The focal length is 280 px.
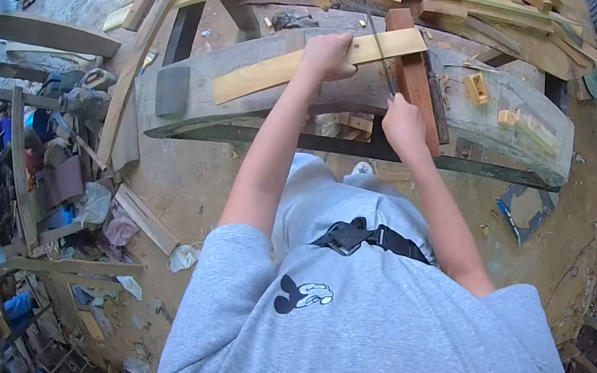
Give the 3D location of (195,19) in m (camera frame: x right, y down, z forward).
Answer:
(-0.301, -0.441, 0.639)

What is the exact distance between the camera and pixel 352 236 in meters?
0.349

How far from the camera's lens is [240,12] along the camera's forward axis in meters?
0.933

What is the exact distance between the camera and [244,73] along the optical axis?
0.446 meters

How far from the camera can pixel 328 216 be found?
395mm

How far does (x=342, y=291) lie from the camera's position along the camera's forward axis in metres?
0.233

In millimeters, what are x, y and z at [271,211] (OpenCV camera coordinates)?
(-31, 28, 327)

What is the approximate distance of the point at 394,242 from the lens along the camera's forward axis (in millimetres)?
350

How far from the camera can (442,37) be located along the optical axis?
107.9 cm

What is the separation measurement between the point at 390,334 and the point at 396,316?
0.076 feet

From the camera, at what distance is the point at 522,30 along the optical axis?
1.605ft

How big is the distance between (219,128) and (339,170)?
2.597ft

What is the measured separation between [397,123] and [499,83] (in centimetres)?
32.0

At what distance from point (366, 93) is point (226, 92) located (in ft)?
0.829

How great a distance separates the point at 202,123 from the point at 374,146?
359 mm

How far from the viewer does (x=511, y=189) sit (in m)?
1.204

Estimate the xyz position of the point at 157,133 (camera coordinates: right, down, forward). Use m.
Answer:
(-0.312, -0.110, 0.559)
